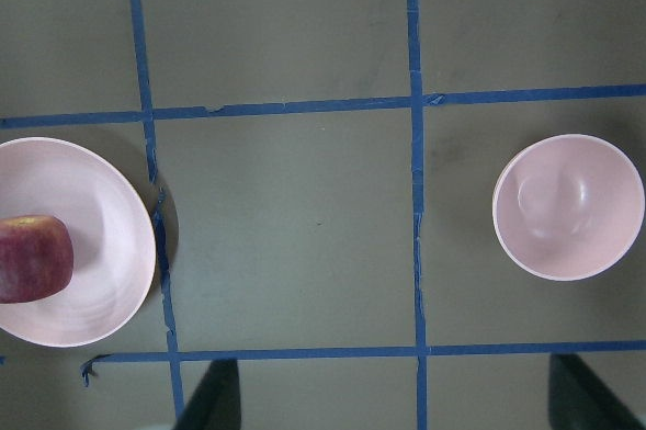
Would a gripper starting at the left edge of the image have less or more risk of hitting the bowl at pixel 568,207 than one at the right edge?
less

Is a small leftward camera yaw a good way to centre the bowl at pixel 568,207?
no

